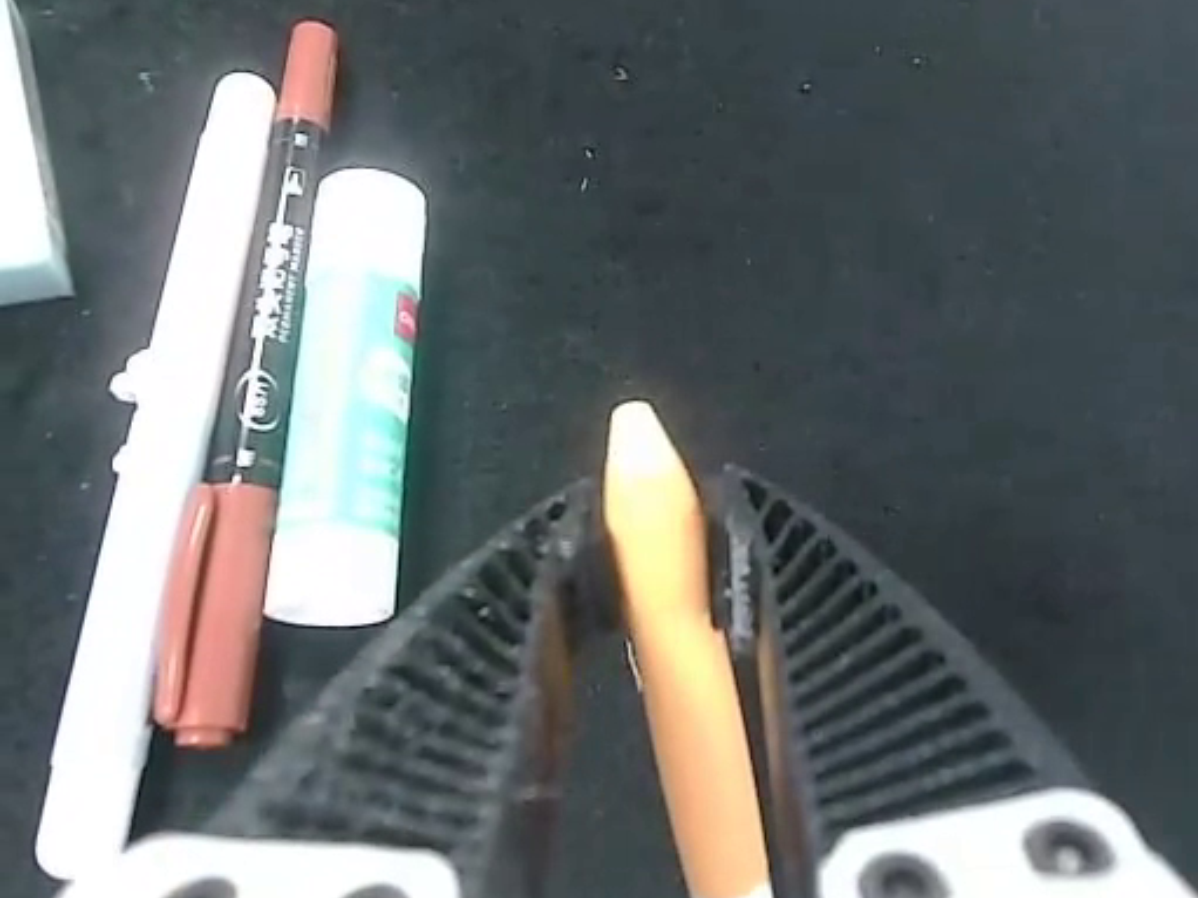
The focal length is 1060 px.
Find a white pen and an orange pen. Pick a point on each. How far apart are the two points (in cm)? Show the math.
White pen: at (153, 500), depth ≈ 16.8 cm
Orange pen: at (669, 617), depth ≈ 12.8 cm
Gap across the image ≈ 8.4 cm
Depth gap = 16.8 − 12.8 = 4.0 cm
Total distance = √(gap across the image² + depth gap²) = √(8.4² + 4.0²) = 9.3 cm
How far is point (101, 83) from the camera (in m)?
0.206
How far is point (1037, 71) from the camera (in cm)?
28.8
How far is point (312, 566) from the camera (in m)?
0.166
